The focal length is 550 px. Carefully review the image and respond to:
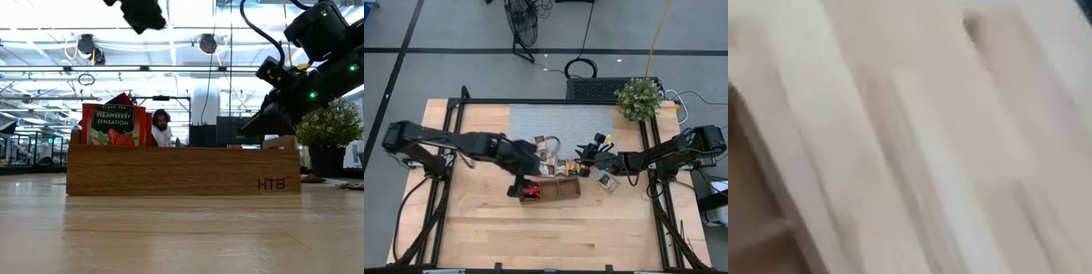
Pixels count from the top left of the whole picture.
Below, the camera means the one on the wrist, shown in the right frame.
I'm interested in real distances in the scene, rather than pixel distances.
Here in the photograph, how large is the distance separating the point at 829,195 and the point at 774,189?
1.46 inches

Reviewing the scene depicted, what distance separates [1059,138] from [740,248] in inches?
8.46

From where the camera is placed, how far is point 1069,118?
39.0cm

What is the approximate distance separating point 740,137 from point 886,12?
14.2 cm

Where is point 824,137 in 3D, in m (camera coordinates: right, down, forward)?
(-0.054, 0.000, 0.342)

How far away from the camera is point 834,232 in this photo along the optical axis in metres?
0.315

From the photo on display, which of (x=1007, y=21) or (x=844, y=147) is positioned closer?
(x=844, y=147)

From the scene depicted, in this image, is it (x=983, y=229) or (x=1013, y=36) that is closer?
(x=983, y=229)

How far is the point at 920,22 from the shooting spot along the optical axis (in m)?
0.399

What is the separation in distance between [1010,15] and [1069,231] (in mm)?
157

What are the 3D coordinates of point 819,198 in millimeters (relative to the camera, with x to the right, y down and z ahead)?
(-54, 37, 322)

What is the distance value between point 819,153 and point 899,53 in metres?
0.094

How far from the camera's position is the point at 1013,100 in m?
0.387

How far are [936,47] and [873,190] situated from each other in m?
0.116

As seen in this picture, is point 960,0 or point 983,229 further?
point 960,0

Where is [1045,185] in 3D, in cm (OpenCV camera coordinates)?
(8.1, 3.1, 36.3)

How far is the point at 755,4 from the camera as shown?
0.375 meters

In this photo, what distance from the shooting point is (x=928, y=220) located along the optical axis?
0.333 meters

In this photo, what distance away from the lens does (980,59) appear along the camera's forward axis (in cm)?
39.6

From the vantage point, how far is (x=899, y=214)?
1.084ft

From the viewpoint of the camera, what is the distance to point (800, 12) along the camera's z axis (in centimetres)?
38.1
